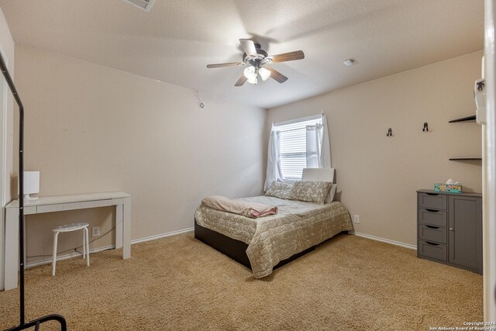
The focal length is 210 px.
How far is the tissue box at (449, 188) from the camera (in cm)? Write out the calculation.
Edges: (433, 187), (462, 189)
True size: about 34.0 cm
Apparent size = sqrt((462 - 433)^2 + (189 - 187)^2) = 29 px
Distance = focal length * true size / apparent size = 210 * 34.0 / 29 = 246.2 cm
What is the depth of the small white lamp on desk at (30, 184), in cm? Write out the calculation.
Edges: (31, 170), (31, 198)
True size: about 28.9 cm
Apparent size = 198 - 170 = 28 px
Distance = focal length * true size / apparent size = 210 * 28.9 / 28 = 216.8 cm
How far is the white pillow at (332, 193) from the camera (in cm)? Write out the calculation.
Edges: (334, 183), (328, 203)
True size: about 35.3 cm
Apparent size = sqrt((334 - 328)^2 + (203 - 183)^2) = 21 px
Distance = focal length * true size / apparent size = 210 * 35.3 / 21 = 353.0 cm
